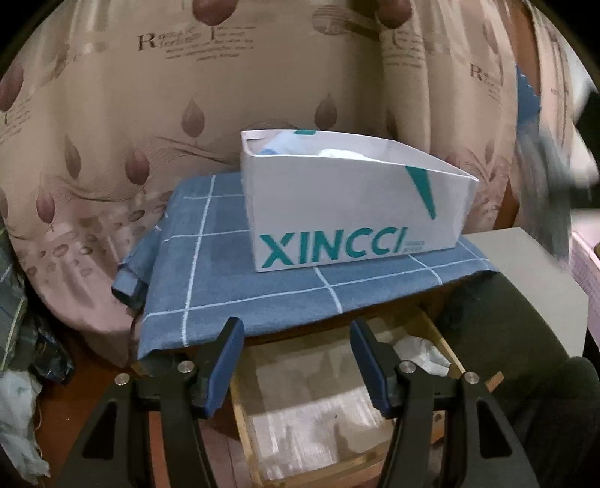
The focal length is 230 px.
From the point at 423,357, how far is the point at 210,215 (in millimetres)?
430

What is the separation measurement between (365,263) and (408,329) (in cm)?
28.0

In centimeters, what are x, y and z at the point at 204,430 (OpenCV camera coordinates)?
(-23.8, 44.5, 43.8)

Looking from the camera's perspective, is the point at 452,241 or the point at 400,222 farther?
the point at 452,241

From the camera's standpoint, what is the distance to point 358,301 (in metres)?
0.19

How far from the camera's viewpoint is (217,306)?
0.18 m

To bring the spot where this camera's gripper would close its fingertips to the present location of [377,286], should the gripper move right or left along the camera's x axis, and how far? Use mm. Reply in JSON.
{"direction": "right", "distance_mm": 78}

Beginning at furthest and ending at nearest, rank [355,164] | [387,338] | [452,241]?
1. [387,338]
2. [452,241]
3. [355,164]

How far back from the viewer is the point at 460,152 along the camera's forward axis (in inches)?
16.66

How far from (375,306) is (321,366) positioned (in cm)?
22.6

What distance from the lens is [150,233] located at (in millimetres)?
435

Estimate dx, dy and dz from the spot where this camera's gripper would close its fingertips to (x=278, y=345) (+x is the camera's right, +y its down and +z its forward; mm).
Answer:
(-32, 125, 271)

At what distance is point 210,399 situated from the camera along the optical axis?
6.3cm

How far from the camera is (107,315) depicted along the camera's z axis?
0.41 metres

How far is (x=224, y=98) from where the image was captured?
378mm

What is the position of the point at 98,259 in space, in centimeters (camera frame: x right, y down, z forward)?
(-46.4, 0.2, 39.2)

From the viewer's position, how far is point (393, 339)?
417mm

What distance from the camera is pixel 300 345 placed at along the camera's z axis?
1.331 ft

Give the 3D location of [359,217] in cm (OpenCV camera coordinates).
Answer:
(6.1, -4.0, 21.4)

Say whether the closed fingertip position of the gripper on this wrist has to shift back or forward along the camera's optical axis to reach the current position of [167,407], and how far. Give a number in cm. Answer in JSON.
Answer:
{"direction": "back", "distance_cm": 7.8}

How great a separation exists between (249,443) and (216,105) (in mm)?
585

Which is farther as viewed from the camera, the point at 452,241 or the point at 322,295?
the point at 452,241

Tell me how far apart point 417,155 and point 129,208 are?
58.4cm

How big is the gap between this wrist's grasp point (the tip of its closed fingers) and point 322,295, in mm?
70

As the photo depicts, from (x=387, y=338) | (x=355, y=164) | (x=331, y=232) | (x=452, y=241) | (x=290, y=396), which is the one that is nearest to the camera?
(x=355, y=164)

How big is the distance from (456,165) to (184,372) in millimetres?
647

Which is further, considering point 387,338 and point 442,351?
point 387,338
